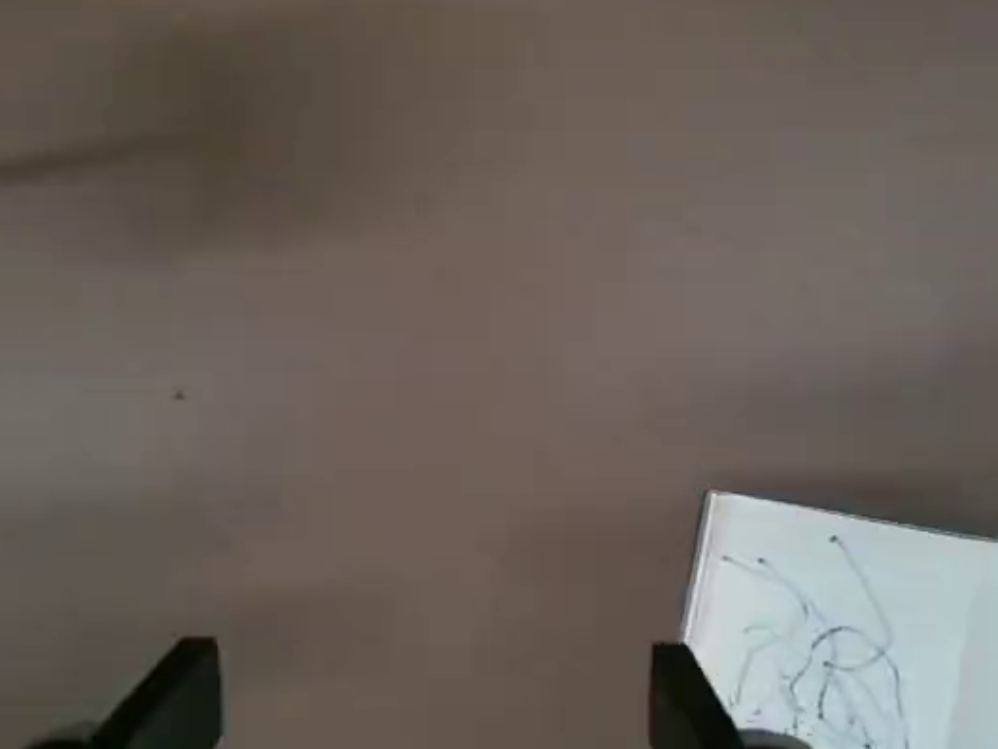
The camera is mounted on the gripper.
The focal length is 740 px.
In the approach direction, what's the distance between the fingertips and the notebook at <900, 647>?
About 21.5 centimeters.
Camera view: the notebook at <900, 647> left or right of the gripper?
Right.
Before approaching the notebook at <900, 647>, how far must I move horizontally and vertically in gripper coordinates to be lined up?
Right: 22.4 centimeters / down: 9.8 centimeters.
